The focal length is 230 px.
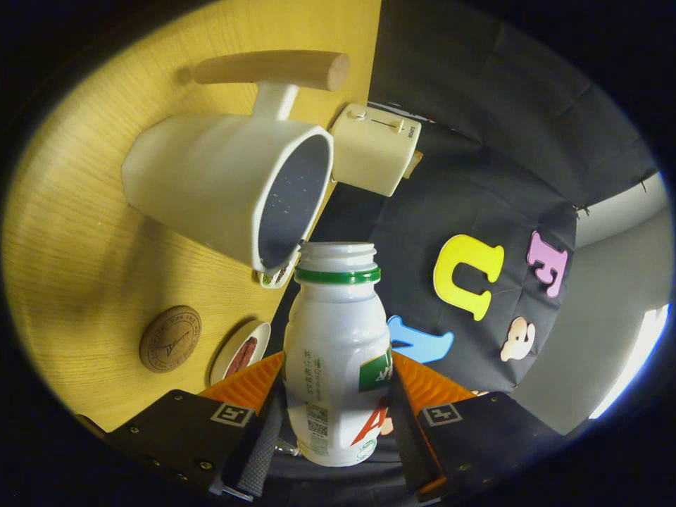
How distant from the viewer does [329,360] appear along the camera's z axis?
86 mm

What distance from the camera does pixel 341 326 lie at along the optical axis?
0.290ft

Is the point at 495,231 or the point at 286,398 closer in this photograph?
the point at 286,398

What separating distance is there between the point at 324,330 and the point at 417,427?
0.197ft

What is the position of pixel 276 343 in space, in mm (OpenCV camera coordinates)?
(-196, 326, 660)

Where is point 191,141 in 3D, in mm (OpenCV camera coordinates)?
(-60, -53, 69)

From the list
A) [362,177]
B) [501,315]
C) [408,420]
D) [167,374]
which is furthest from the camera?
[501,315]

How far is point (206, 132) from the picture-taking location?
0.070 metres

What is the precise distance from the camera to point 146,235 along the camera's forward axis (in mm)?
122

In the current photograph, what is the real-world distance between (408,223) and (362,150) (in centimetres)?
38.7

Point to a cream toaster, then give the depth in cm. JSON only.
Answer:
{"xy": [375, 148], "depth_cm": 34.2}

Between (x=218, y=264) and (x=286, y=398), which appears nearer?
(x=286, y=398)

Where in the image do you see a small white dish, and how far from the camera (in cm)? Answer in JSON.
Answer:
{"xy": [234, 351], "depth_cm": 26.9}

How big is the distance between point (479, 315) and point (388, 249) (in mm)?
416

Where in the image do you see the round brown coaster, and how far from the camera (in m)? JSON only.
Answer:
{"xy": [170, 339], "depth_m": 0.158}

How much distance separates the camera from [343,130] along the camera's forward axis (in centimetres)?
33.4

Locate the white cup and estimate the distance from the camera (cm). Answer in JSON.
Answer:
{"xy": [215, 186], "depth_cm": 6.5}

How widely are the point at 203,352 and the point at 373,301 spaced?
0.274m

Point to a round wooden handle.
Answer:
(273, 68)

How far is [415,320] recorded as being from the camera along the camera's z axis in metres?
0.657

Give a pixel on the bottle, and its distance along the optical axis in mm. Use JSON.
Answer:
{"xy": [336, 352], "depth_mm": 86}

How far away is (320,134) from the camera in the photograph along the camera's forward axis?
7.8 centimetres

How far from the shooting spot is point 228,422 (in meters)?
0.052
